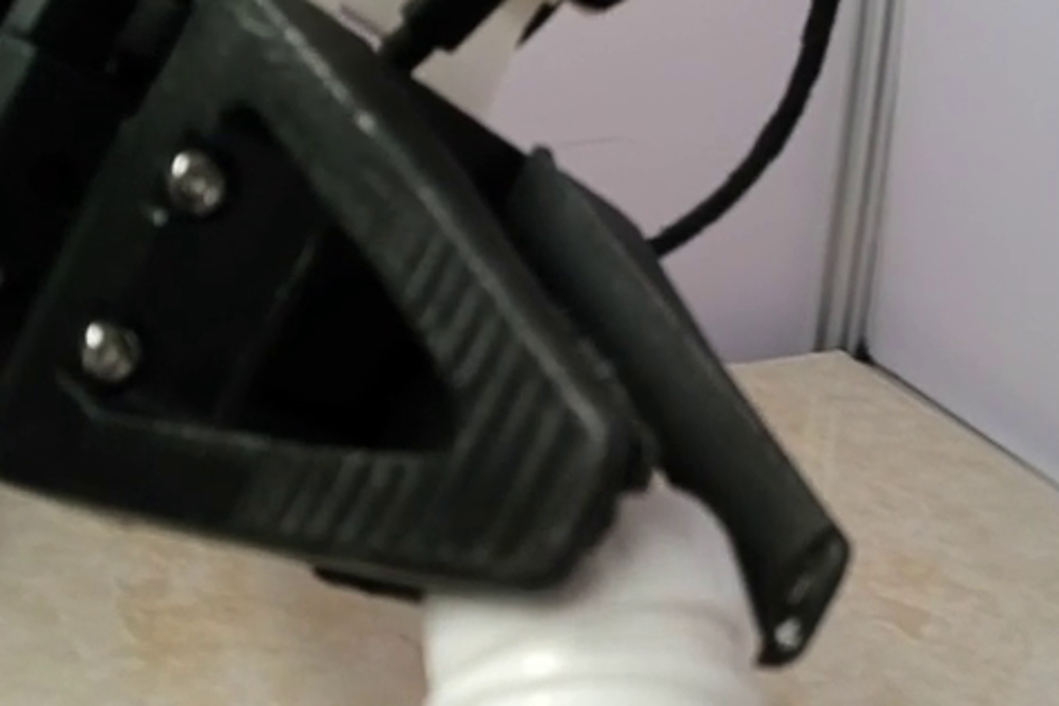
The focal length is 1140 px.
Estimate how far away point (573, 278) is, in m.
0.150
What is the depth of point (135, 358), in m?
0.118
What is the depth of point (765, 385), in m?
0.876
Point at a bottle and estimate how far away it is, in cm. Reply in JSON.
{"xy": [597, 702], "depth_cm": 8.2}
